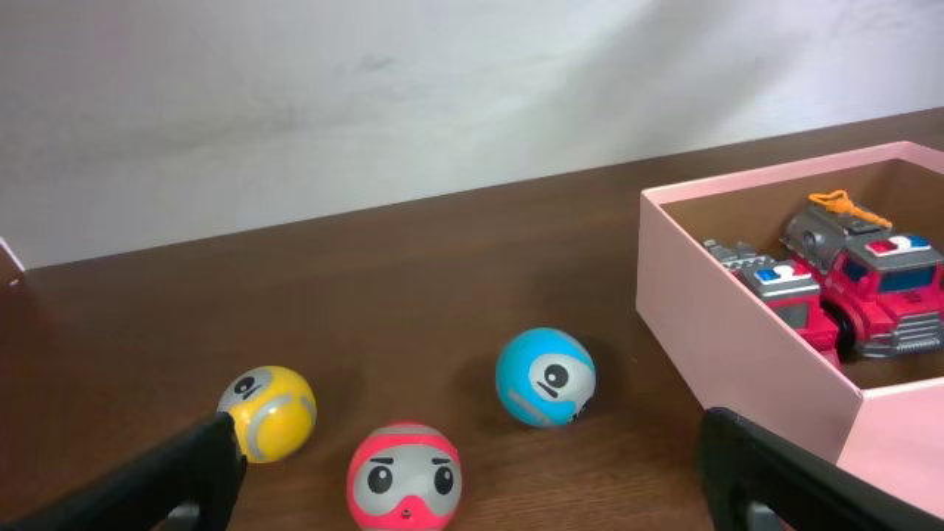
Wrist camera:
Would you say the truck near (873, 266) or the box near (752, 369) is farther from the camera?
a. the box
b. the truck

b.

Could you tell me the width of the blue ball near (546, 375)?
a. 9 cm
b. 5 cm

b.

